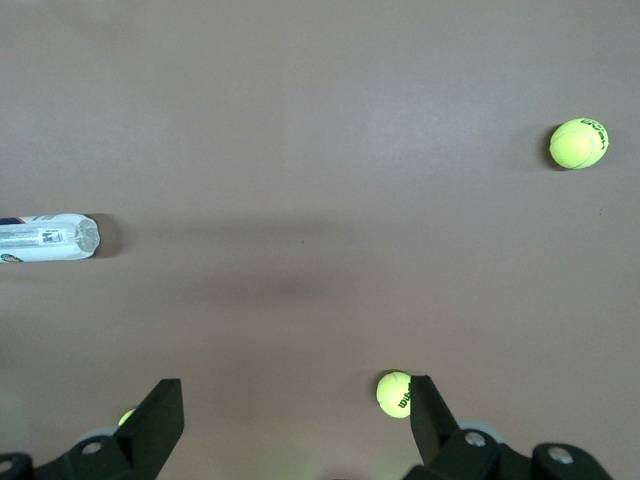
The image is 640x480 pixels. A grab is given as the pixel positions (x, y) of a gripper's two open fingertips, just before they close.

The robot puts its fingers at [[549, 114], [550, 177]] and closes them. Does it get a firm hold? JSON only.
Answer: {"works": false, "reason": "slips"}

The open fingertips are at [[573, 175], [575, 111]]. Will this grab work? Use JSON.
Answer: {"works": true}

